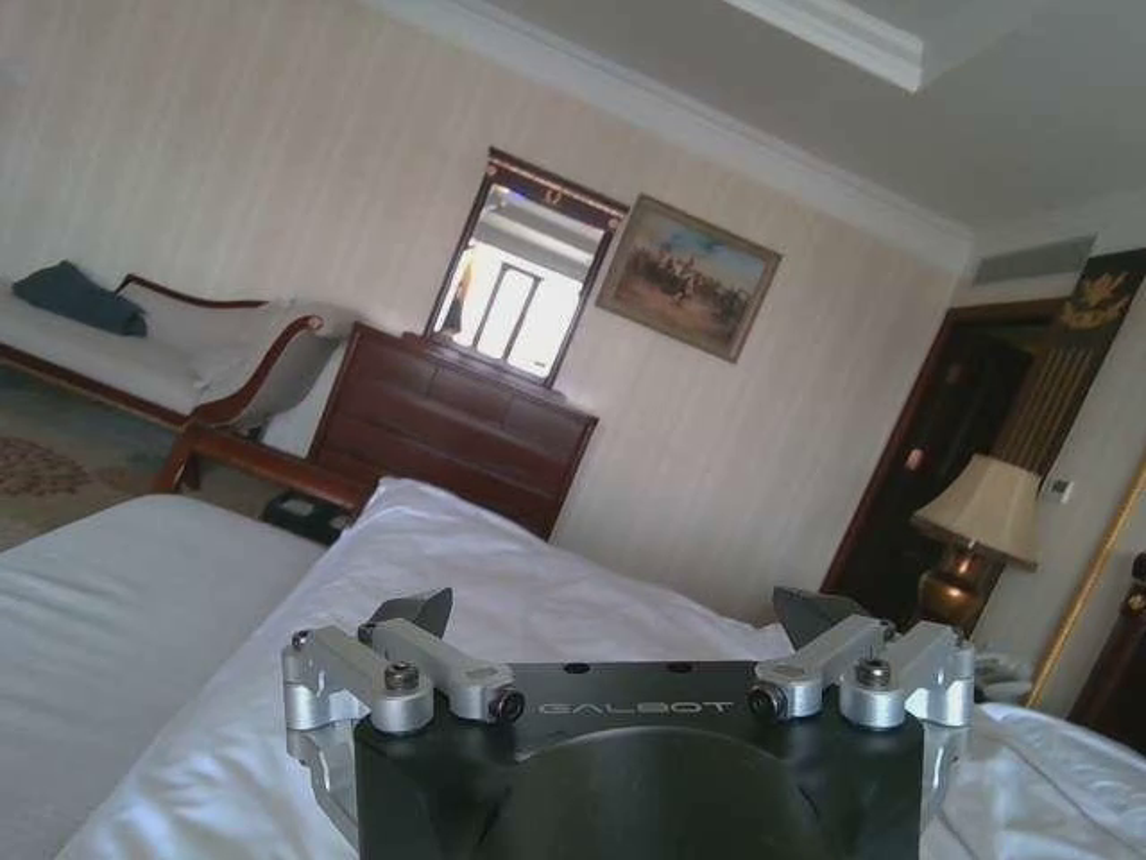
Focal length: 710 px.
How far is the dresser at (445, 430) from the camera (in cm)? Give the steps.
Actual span ~ 114.9 cm
Edge pixels: (333, 385), (572, 481)
Span in pixels = sqrt((572 - 333)**2 + (481 - 385)**2) = 258 px
Distance = focal length * actual span / span in pixels = 710 * 114.9 / 258 = 316.2 cm
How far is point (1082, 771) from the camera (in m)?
1.610
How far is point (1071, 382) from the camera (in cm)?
267.7
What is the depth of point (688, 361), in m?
3.676
